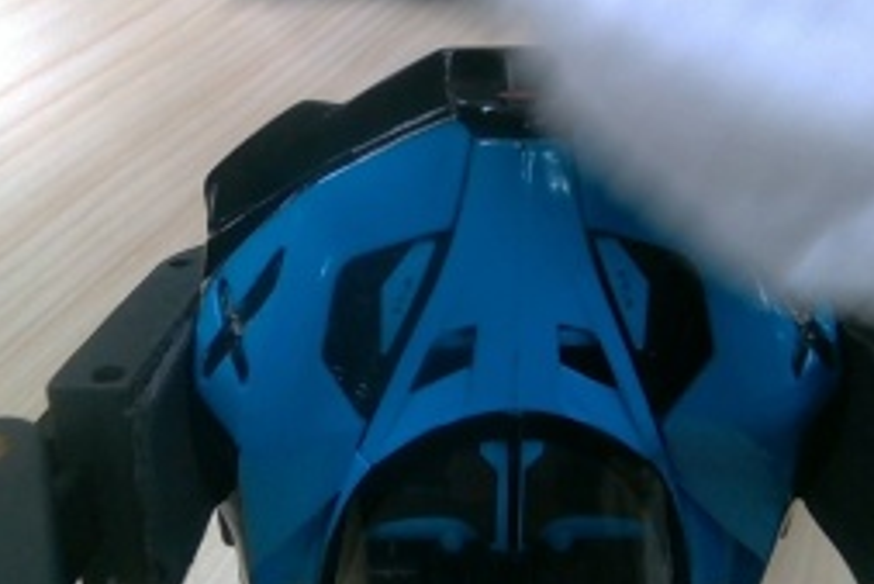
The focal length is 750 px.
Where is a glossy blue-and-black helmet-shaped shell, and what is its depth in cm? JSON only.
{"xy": [509, 402], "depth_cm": 6.9}
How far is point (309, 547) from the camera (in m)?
0.075
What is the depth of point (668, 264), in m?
0.069
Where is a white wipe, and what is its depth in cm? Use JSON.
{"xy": [779, 22], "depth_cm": 6.2}
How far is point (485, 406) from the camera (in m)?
0.069
